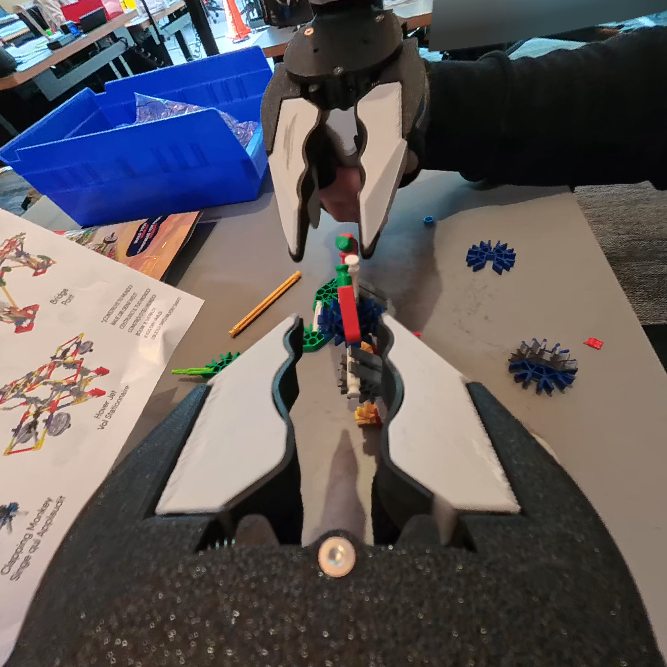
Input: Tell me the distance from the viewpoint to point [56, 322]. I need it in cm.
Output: 14.8 centimeters
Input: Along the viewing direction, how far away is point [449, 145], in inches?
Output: 11.6 inches
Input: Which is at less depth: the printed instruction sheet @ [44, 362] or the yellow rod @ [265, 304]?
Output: the printed instruction sheet
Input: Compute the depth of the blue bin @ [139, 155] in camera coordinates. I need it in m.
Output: 0.373 meters
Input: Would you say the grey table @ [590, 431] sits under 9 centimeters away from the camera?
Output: no
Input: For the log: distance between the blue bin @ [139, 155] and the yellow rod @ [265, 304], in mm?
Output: 243 millimeters
